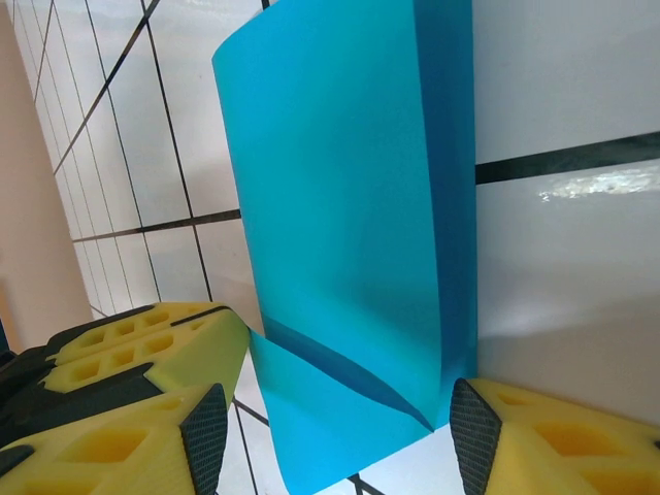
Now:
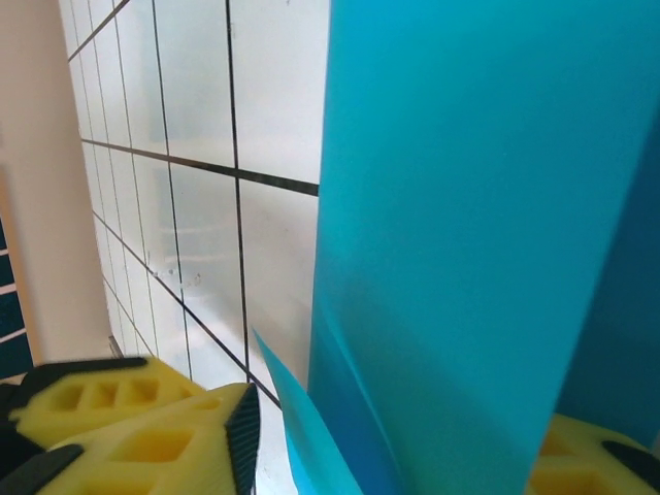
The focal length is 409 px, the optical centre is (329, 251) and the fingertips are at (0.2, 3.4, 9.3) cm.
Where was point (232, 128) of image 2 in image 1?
[183, 184]
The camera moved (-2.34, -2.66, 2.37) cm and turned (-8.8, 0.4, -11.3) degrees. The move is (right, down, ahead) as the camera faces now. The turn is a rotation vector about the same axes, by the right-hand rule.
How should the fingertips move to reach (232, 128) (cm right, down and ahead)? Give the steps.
Same point in image 1: (183, 184)
Lens distortion: small
Corrected for the turn = (183, 184) rotated by (8.8, -0.4, 11.3) degrees = (196, 88)
Parallax in y = 88 - 128 = -40 px
Pixels from centre = 88 - 251 = -163 px
Depth = (focal length * move down - pixels from centre * move ahead) / parallax = (409 * (-2.66) - (-163) * 2.37) / (-40) = (-1087.94 - (-386.31)) / (-40) = -701.63 / (-40) = 17.5 cm
Right of the camera = (x - centre x) * depth / focal length = (232 - 329) * 17.5 / 409 = -4.2 cm
Down from the camera = (y - centre y) * depth / focal length = (128 - 251) * 17.5 / 409 = -5.3 cm
From the fingertips = (right, down, depth) - fingertips = (-4.2, -5.3, 17.5) - (0.2, 3.4, 9.3) = (-4.4, -8.7, 8.2) cm
Is that point where the fingertips would close? no
